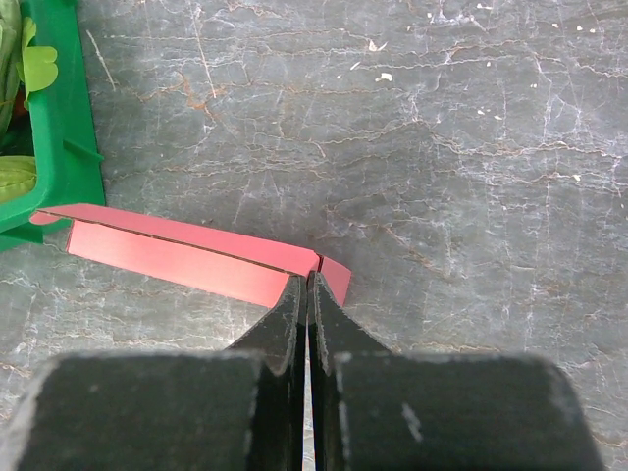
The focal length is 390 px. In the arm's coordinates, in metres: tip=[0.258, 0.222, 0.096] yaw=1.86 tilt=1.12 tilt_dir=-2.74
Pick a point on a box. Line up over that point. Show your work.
Box: at (186, 257)
Going straight down, the gripper lands at: (340, 297)
Gap right in the image ≈ -0.052 m
Gap up in the image ≈ 0.012 m
Image right, in the arm's axes = (cos(yaw), sin(yaw)) = (cos(1.86), sin(1.86)) = (-0.285, 0.958)
Image up, in the arm's axes = (-sin(yaw), cos(yaw)) = (-0.958, -0.285)
Move = gap right · image right + gap up · image up = -0.052 · (-0.285, 0.958) + 0.012 · (-0.958, -0.285) = (0.003, -0.053) m
Goal = tip + move = (0.258, 0.222) + (0.003, -0.053) = (0.261, 0.169) m
Length of the move = √(0.003² + (-0.053)²) = 0.053 m
Lined up before the move (within 0.02 m)? 0.053 ≥ 0.02, so no
